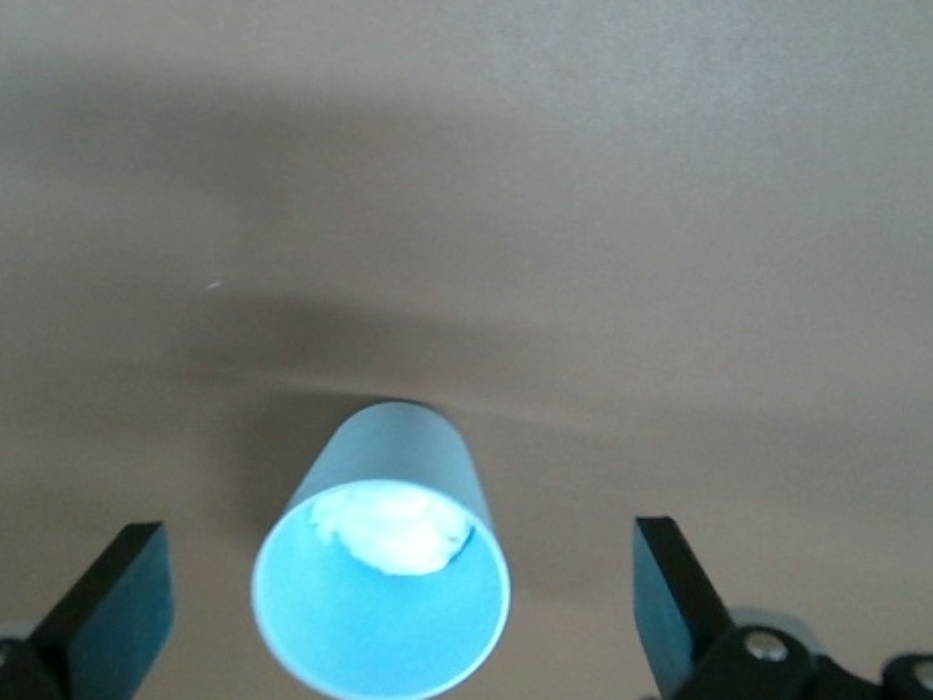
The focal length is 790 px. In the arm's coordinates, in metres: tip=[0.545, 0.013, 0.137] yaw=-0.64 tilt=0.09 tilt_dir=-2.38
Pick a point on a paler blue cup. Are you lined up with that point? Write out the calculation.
Paler blue cup: pixel (384, 586)
Where the gripper would land: (428, 325)
Gap right in the picture ≈ -0.015 m
Gap up in the picture ≈ -0.085 m
Picture right, in the arm's axes = (cos(yaw), sin(yaw)) = (cos(-0.64), sin(-0.64)) = (0.802, -0.597)
Picture up, in the arm's axes = (-sin(yaw), cos(yaw)) = (0.597, 0.802)
Move = gap right · picture right + gap up · picture up = -0.015 · (0.802, -0.597) + (-0.085) · (0.597, 0.802) = (-0.063, -0.059) m
New position = tip + move = (0.545, 0.013) + (-0.063, -0.059) = (0.482, -0.046) m
Length of the move = √((-0.063)² + (-0.059)²) = 0.086 m
Lined up (within 0.02 m)? 0.086 ≥ 0.02, so no
